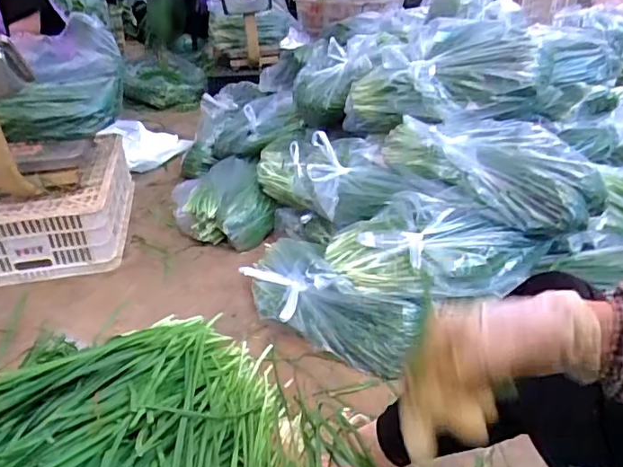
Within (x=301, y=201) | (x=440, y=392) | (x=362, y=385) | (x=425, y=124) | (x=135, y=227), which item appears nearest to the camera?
(x=440, y=392)

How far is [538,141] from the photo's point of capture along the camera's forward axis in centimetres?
106.6

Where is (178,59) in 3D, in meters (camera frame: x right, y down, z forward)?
(-0.686, -0.893, 2.604)

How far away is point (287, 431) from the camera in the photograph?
77.7 cm

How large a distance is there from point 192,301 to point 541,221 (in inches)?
31.44

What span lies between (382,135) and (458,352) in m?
1.036

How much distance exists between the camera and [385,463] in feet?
2.343

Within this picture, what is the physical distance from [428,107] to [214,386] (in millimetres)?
807

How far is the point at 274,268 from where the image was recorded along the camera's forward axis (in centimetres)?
124.5

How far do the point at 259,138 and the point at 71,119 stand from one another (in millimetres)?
550

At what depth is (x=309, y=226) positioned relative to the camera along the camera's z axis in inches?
54.77

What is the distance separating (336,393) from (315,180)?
1.676ft

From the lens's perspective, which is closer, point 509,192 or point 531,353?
point 531,353

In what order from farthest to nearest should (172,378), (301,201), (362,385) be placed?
(301,201) → (362,385) → (172,378)

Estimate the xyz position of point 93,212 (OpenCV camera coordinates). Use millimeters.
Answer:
(-554, -54, 1274)

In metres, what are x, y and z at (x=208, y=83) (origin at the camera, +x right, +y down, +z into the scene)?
(-0.537, -0.773, 2.622)

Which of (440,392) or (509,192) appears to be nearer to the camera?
(440,392)

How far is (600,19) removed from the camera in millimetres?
2235

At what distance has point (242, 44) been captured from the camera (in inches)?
98.31

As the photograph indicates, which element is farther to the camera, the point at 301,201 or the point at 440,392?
the point at 301,201

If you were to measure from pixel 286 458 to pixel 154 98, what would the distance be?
2.225 m

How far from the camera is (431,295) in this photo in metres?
1.011

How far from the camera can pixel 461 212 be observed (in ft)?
3.506
